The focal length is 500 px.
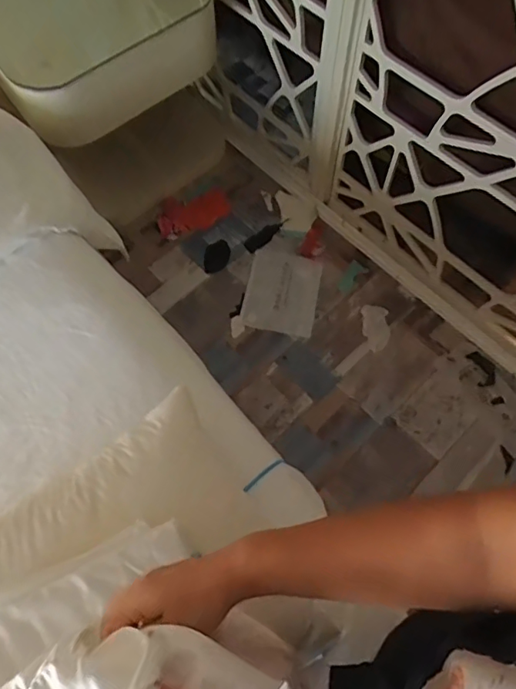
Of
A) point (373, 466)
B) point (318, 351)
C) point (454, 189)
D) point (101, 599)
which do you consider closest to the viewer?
point (101, 599)

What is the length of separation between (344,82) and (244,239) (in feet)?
1.734

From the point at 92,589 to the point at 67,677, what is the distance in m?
0.226

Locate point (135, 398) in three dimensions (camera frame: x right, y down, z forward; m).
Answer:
(-0.208, 0.091, 0.854)

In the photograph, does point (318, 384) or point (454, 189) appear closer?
point (454, 189)

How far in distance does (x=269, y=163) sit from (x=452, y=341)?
2.476ft

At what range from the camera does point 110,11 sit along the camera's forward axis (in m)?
1.358

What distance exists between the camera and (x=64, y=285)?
925 mm

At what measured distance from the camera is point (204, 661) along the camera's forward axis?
0.374m

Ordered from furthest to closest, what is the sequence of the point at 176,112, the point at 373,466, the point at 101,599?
the point at 176,112, the point at 373,466, the point at 101,599

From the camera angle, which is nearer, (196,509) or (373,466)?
(196,509)

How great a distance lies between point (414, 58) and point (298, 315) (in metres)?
0.674

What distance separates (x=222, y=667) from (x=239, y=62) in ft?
5.590

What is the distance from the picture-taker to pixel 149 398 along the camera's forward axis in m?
0.857

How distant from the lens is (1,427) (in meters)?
0.828

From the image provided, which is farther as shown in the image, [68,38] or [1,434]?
[68,38]

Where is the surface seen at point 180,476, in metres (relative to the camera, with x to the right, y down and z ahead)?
(-0.108, 0.185, 0.705)

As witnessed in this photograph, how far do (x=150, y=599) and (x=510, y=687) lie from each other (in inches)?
10.64

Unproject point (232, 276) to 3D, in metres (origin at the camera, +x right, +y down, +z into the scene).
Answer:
(-0.074, -0.194, 1.436)

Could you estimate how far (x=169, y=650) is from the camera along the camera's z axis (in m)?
0.384

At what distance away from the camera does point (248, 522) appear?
2.401ft

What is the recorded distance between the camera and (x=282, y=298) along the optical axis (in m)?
1.422

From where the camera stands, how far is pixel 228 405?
0.959 m
